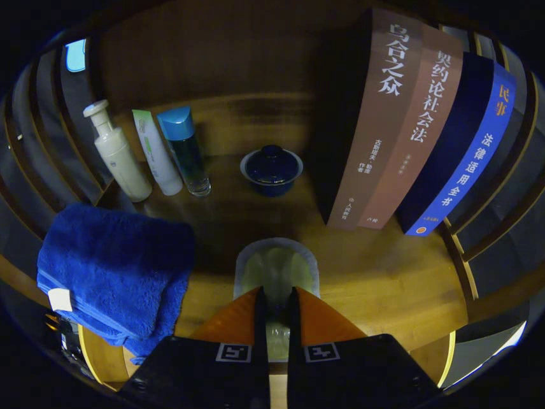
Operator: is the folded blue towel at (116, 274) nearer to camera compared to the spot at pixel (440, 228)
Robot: yep
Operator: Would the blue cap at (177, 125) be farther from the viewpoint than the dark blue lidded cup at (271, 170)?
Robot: nope
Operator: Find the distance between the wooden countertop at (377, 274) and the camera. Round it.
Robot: ~19 cm
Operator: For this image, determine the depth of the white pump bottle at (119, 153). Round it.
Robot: ~21 cm
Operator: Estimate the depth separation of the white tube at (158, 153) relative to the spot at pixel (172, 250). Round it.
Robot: ~6 cm
